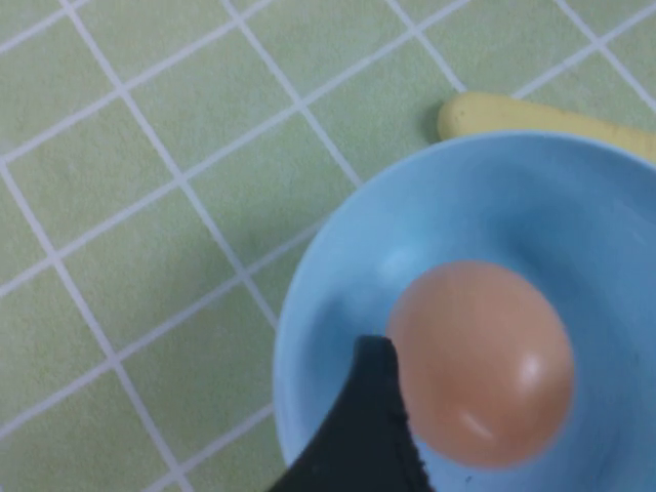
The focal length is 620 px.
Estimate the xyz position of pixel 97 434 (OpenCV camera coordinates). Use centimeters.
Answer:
(-7.8, 6.1, 21.1)

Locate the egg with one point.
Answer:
(480, 362)

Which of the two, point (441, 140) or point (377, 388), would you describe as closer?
point (377, 388)

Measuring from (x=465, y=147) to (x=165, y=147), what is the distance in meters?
0.120

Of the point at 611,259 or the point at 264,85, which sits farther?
the point at 264,85

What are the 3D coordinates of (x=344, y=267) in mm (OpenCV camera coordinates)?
(5, 5, 190)

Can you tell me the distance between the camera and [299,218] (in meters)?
0.228

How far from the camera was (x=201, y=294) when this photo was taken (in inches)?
8.74

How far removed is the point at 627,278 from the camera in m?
0.189

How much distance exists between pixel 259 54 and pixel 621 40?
0.139 metres

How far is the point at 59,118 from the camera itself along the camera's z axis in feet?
0.805

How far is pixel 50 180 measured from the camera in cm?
23.8

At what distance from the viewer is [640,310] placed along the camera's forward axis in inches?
7.35

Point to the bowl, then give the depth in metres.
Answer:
(328,306), 0.189 metres

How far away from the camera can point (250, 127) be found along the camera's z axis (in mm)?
239

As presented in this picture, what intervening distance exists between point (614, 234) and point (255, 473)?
135mm

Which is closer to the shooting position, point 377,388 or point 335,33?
point 377,388

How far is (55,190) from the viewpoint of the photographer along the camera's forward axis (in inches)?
9.33
